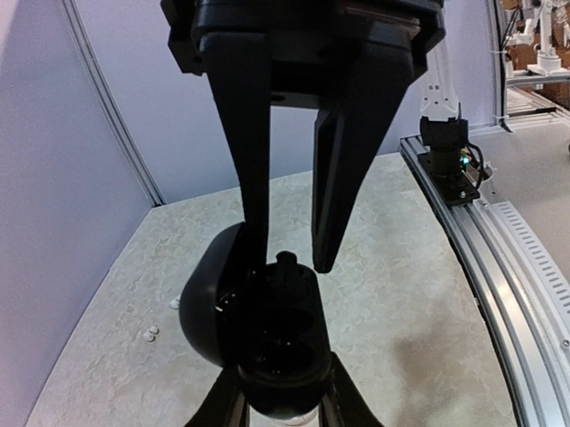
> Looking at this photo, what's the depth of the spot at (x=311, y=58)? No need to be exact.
about 9 cm
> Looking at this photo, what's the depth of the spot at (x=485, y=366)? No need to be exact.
about 25 cm
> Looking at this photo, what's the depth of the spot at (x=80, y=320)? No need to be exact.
about 51 cm
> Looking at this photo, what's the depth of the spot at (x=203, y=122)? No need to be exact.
about 76 cm
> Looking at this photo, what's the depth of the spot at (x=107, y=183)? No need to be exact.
about 71 cm
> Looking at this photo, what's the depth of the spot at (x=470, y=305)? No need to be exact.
about 31 cm
